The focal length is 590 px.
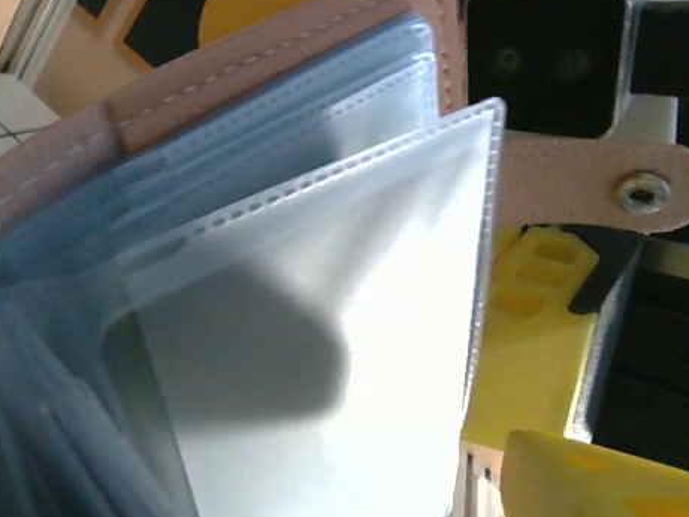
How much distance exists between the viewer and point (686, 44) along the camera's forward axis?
6.01 inches

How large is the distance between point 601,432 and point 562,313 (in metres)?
0.068

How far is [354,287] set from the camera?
0.302 ft

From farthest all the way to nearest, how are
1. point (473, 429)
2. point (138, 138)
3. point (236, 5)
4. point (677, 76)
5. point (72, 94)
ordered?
point (72, 94)
point (236, 5)
point (677, 76)
point (473, 429)
point (138, 138)

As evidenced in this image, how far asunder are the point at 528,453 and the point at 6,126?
0.674m

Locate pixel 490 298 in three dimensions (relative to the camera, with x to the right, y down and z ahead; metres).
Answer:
(0.031, 0.008, 0.131)

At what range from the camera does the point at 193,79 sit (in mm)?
72

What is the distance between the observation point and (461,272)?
0.107 m

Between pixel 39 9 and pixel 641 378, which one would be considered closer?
pixel 641 378

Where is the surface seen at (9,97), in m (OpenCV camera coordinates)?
(-0.387, -0.186, 0.647)

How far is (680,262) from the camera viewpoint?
0.555ft

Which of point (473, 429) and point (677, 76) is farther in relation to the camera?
point (677, 76)

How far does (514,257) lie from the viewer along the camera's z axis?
0.145 m

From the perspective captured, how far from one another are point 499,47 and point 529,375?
0.307ft

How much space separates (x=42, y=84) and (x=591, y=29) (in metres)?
0.770

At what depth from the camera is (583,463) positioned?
8.1cm

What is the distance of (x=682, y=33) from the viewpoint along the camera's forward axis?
0.152m

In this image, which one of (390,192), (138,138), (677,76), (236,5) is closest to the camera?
(138,138)

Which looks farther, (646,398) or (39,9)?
(39,9)

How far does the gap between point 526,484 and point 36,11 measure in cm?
79.5

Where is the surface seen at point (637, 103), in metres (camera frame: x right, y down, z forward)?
(0.079, -0.042, 0.165)

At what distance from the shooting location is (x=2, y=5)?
657 mm
